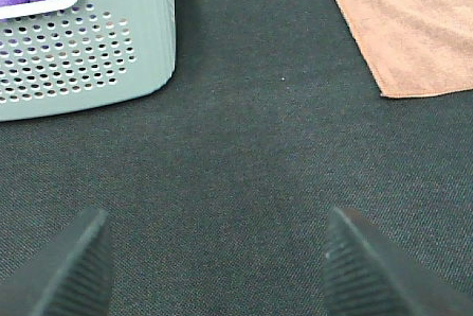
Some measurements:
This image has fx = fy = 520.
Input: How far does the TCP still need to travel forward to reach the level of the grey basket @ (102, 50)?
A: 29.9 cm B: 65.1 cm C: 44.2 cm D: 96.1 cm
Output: A
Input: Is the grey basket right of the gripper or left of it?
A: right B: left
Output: B
